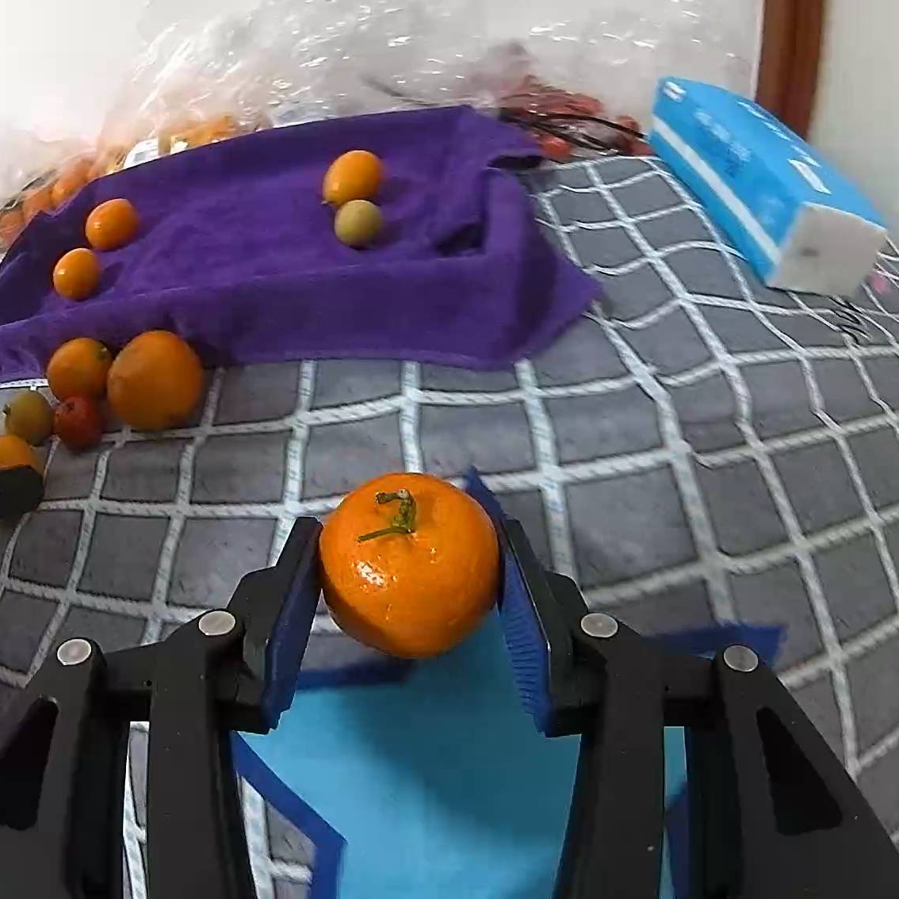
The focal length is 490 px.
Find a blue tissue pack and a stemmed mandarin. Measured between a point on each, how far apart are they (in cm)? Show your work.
Blue tissue pack: pixel (767, 182), depth ≈ 16.9 cm
Stemmed mandarin: pixel (408, 564), depth ≈ 9.3 cm
Offset in the image plane ≈ 22.2 cm
Depth offset = 16.9 - 9.3 = 7.6 cm
Straight-line distance = √(offset in the image plane² + depth offset²) = √(22.2² + 7.6²) = 23.5 cm
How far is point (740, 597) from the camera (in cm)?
10.9
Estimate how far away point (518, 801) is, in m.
0.089
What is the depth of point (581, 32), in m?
0.311
